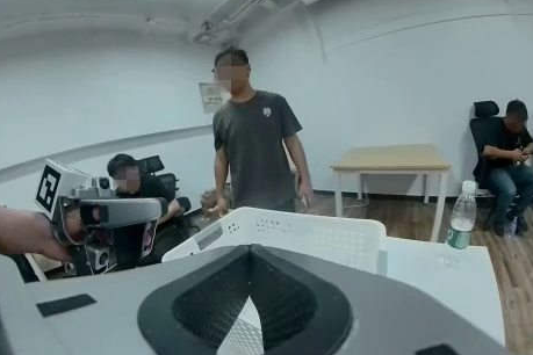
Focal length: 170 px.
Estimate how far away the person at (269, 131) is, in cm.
103.4
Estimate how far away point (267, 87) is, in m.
3.007
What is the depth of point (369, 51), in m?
1.759
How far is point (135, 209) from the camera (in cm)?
17.2
